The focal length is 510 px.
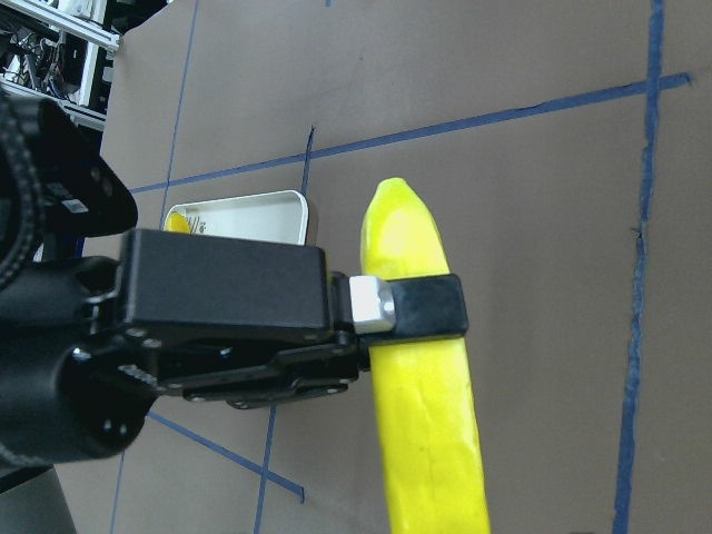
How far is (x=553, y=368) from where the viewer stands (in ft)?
1.311

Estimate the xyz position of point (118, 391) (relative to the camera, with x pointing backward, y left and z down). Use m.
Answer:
(-0.172, 0.080, 0.042)

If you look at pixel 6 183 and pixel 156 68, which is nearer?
pixel 6 183

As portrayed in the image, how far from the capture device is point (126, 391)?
0.571ft

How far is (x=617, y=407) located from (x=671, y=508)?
2.69 inches

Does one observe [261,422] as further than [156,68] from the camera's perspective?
No

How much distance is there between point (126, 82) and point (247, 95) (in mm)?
549

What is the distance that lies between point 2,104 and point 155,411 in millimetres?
783

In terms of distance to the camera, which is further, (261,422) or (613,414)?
(261,422)

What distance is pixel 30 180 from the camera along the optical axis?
0.482 ft

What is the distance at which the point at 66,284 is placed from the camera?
16.2 centimetres

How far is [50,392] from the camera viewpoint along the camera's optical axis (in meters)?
0.148

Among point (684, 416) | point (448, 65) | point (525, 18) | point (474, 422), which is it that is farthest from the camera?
point (448, 65)

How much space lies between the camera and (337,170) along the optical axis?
2.018ft

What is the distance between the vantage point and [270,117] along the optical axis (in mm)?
734

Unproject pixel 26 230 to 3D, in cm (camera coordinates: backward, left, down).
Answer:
(-14.7, 9.5, -1.0)

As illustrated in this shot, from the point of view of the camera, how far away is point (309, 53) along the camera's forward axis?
2.272 feet

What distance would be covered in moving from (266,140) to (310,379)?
23.67 inches

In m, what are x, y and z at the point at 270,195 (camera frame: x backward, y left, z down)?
(-0.684, 0.115, -0.093)

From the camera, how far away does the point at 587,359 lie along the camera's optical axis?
1.256 ft

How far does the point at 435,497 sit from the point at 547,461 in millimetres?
259

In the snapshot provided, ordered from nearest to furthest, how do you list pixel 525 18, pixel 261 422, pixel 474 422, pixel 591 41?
pixel 474 422 < pixel 591 41 < pixel 525 18 < pixel 261 422

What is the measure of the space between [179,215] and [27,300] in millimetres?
720
